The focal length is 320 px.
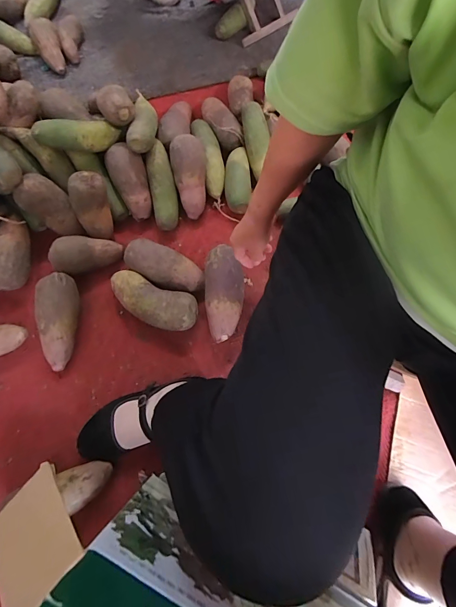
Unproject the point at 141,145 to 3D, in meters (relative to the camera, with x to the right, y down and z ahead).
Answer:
(-0.176, -0.325, 0.617)

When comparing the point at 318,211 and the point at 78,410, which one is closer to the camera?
the point at 318,211

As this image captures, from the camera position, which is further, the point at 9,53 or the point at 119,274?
the point at 9,53

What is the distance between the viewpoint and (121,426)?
55.3 centimetres

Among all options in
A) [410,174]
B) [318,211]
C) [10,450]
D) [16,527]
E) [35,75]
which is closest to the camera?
[410,174]

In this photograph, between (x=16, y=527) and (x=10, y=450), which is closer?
(x=16, y=527)

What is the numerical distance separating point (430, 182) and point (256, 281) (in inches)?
20.38

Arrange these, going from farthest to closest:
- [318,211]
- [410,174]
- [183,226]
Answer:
[183,226] > [318,211] > [410,174]

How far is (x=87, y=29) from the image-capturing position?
88.9 cm

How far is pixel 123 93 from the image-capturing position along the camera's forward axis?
2.028ft

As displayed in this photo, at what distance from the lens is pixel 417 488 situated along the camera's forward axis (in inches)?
23.19

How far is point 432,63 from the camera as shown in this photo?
163 millimetres

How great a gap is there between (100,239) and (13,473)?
43.7cm

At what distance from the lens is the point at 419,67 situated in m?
0.168

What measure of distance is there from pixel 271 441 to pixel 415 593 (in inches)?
16.72

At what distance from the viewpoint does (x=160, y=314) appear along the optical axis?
1.980 ft

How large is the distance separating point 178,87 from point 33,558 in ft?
3.213

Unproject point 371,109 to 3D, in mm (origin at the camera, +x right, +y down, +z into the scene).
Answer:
(109, -150, 235)

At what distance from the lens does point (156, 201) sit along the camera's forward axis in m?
0.682

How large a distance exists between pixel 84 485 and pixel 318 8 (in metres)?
0.645

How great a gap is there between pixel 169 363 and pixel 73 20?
1013mm

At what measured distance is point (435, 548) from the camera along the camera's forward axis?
1.500 ft

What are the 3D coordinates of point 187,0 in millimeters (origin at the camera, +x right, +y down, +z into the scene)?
(-134, -990, 945)
